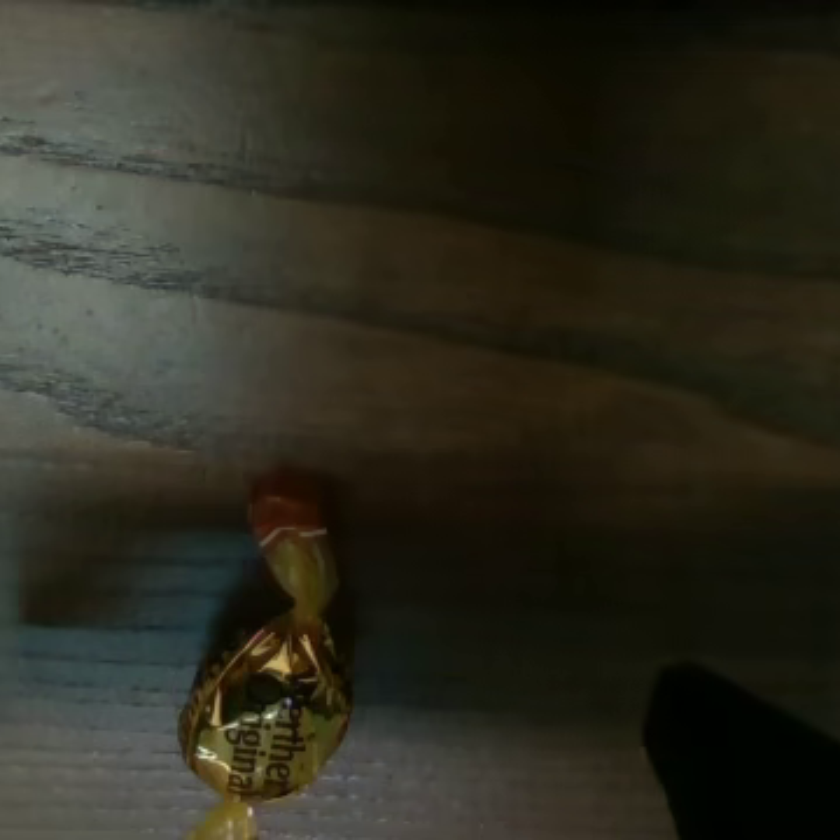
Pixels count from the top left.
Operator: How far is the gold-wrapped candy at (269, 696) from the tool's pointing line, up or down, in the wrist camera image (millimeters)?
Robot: 2 down
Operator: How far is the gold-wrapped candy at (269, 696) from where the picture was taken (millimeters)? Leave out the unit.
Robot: 97
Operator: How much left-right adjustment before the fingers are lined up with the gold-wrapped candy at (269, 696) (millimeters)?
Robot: 6 left
